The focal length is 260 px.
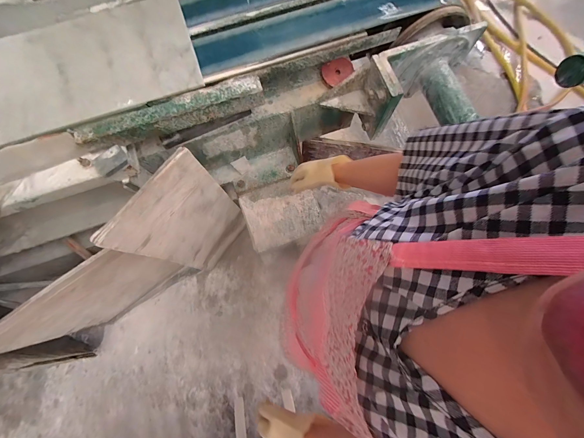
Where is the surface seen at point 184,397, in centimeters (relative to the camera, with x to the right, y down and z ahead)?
(-49.6, 82.1, 118.7)

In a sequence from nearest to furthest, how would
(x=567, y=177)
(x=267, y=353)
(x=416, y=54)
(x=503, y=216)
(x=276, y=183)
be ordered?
(x=567, y=177) → (x=503, y=216) → (x=416, y=54) → (x=276, y=183) → (x=267, y=353)

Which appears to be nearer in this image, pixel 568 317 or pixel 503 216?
pixel 568 317

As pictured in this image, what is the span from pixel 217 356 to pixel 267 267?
18.72 inches

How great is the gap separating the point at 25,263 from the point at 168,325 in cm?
62.8

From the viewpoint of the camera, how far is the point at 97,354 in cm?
120.4

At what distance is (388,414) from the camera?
19.8 cm

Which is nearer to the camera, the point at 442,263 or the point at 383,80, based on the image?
the point at 442,263

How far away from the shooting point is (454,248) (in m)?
0.183

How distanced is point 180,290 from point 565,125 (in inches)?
54.40

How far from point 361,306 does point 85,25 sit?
93.8cm

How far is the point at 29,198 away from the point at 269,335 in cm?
97.7

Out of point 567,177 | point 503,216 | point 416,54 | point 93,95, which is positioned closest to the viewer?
point 567,177

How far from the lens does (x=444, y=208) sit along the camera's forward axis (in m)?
0.206

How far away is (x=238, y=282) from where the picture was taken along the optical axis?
126.6 centimetres

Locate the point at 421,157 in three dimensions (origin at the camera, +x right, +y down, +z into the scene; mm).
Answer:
(173, -82, 338)

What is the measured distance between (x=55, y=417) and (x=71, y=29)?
157.7cm

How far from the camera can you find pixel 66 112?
0.601 metres

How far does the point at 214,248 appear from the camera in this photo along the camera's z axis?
1.170 metres

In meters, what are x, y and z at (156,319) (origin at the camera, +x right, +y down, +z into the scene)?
(-0.664, 0.493, 1.261)

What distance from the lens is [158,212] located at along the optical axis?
71.0 cm

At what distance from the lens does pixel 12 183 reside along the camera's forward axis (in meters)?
0.632

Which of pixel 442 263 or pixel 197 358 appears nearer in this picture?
pixel 442 263
